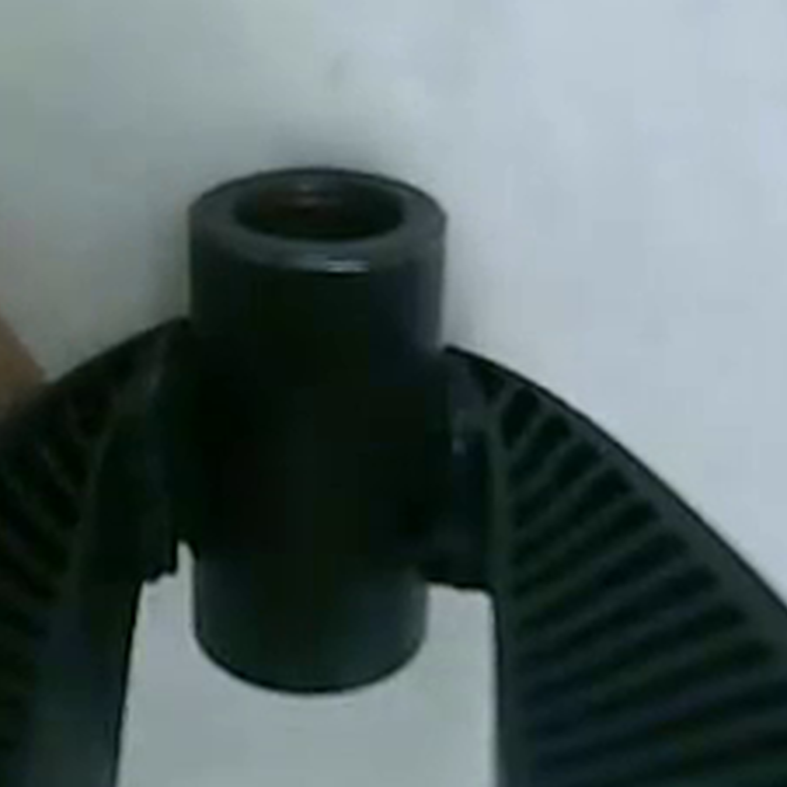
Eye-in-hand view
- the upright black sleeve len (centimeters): 3.9
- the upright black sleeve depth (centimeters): 10.6
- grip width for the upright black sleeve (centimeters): 1.8
